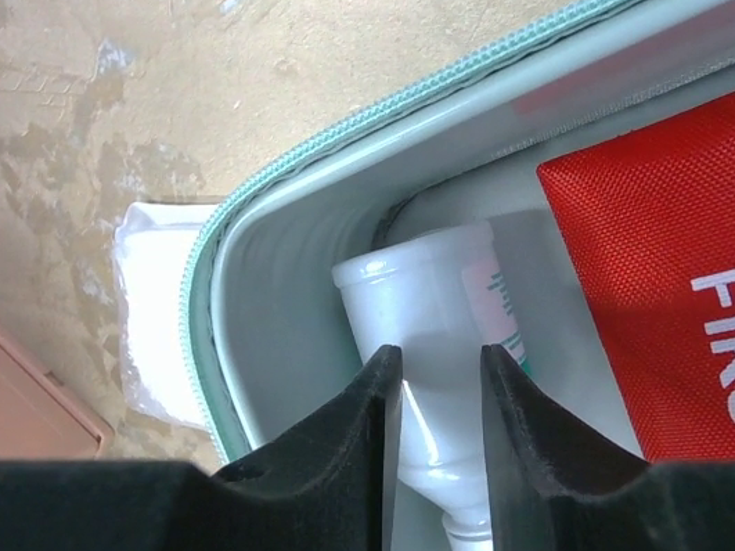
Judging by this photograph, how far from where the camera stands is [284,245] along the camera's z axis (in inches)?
5.81

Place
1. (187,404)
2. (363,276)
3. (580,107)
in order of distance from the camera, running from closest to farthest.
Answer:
1. (580,107)
2. (363,276)
3. (187,404)

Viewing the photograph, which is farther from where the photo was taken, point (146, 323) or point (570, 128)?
point (146, 323)

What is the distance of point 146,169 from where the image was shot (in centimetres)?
26.0

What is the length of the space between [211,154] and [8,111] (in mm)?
120

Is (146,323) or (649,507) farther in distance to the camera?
(146,323)

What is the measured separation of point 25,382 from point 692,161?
31.4 centimetres

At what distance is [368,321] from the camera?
15.4 cm

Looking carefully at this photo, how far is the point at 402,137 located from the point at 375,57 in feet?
0.322

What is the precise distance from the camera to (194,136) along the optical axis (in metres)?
0.243

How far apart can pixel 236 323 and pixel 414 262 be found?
44mm

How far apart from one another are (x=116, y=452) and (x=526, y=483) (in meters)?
0.278

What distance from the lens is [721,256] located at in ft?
0.426

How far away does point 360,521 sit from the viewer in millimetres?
95

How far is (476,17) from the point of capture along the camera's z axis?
17.7 centimetres

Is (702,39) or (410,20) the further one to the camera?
(410,20)

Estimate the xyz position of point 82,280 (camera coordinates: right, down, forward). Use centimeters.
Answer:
(-13.0, 0.3, 29.5)

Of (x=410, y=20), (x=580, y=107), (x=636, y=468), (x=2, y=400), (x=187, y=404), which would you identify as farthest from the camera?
(x=2, y=400)

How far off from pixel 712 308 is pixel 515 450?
0.077m

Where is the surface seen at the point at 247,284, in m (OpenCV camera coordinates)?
(-0.027, 0.002, 0.142)

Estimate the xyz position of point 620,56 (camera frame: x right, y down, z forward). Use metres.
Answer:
(0.042, -0.036, 0.096)

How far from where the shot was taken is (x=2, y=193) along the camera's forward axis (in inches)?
12.28

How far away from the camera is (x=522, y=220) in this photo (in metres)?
0.171
